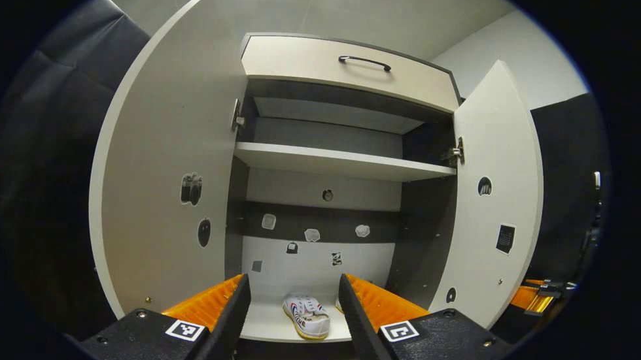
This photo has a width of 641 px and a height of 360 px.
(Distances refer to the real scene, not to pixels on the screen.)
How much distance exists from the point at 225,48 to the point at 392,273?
32.22 inches

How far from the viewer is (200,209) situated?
22.0 centimetres

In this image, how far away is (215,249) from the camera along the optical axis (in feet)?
0.92

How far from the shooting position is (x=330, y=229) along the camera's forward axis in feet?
2.22

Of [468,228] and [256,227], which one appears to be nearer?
[468,228]

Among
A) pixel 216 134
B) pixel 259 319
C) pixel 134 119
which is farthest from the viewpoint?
pixel 259 319

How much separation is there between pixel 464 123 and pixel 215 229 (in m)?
0.53

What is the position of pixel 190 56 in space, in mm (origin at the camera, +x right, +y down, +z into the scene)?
(-116, -133, 133)

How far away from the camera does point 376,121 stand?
1.910ft

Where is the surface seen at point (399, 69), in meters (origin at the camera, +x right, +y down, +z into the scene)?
(0.182, -0.275, 0.380)

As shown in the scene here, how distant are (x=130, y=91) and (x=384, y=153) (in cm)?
69.2

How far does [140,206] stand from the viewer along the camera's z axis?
4.13 inches

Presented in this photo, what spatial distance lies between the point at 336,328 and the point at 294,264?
302 mm

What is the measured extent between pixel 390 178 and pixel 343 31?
67.63 inches

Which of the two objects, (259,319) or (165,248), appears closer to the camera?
(165,248)

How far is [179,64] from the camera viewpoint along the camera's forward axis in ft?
0.40

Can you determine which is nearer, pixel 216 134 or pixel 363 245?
pixel 216 134

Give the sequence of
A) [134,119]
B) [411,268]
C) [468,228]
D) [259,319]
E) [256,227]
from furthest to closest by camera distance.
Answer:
[256,227]
[411,268]
[259,319]
[468,228]
[134,119]

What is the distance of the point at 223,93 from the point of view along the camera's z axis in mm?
246

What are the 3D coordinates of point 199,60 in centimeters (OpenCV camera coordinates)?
(-11.8, -14.1, 15.3)

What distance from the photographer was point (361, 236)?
0.68 metres

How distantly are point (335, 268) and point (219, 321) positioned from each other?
663 mm

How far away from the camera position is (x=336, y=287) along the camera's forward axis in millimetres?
659
